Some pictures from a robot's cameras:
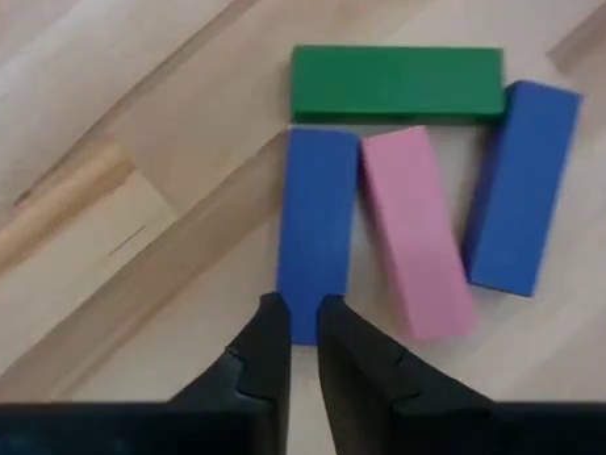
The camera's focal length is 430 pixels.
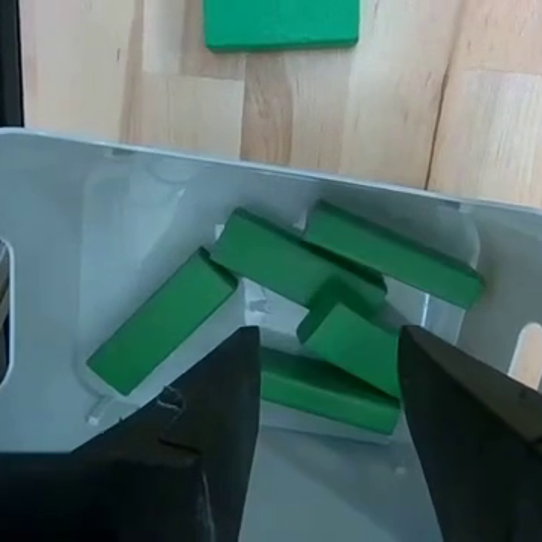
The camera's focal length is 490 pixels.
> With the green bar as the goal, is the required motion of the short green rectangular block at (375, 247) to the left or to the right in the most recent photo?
left
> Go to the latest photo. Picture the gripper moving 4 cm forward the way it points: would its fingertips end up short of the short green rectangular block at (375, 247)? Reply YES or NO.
YES
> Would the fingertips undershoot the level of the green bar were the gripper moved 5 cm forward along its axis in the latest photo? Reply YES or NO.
YES
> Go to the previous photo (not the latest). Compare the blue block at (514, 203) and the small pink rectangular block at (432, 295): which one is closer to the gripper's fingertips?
small pink rectangular block
